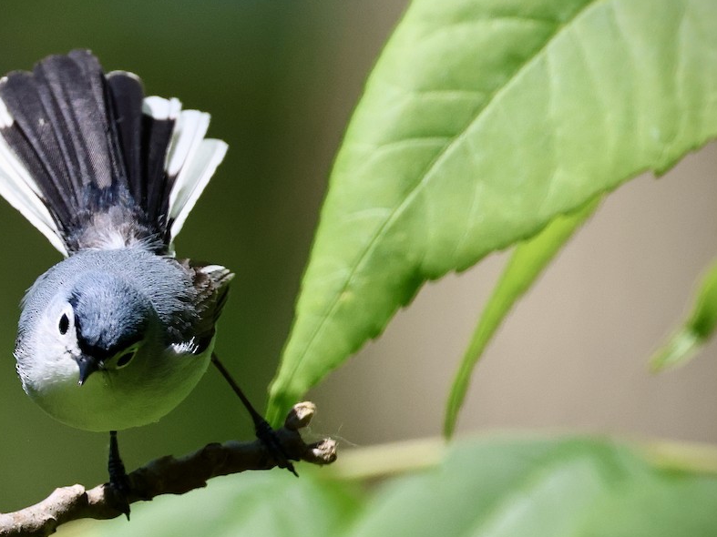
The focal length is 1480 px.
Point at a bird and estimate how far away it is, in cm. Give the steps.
Position in the image: (109, 246)
Opposite edges: (70, 53), (126, 514)
Apparent size = √((126 − 70)² + (514 − 53)²) = 464 px
Physical size ≈ 9.5 cm
Depth = focal length × physical size ÷ apparent size = 1480 × 9.5 ÷ 464 = 30.3 cm
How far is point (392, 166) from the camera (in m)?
0.186
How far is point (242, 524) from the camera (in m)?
0.264
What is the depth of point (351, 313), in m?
0.181
